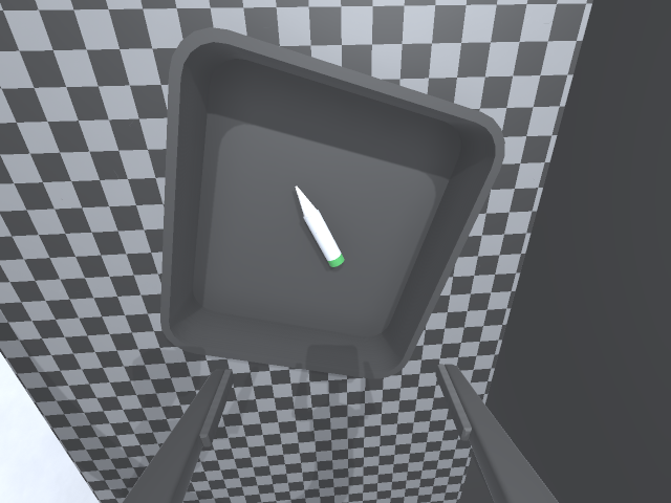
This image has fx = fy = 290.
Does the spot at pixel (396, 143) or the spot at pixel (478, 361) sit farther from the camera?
the spot at pixel (478, 361)

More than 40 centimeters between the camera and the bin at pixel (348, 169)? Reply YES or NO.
NO

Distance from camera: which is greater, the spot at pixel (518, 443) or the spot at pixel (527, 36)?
the spot at pixel (518, 443)

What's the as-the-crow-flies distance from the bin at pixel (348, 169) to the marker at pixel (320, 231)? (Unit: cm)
6.8 centimeters

